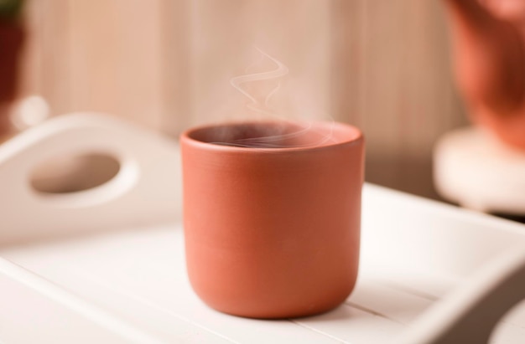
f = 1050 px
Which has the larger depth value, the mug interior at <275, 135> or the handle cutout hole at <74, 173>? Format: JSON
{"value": "handle cutout hole"}

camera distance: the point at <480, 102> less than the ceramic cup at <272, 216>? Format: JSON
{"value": false}

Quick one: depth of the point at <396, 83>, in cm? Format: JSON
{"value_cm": 99.8}

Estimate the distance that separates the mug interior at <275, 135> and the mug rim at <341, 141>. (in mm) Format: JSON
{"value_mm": 37}

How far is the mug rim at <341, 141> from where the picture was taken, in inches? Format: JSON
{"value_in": 18.8}

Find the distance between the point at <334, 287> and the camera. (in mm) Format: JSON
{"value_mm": 458}

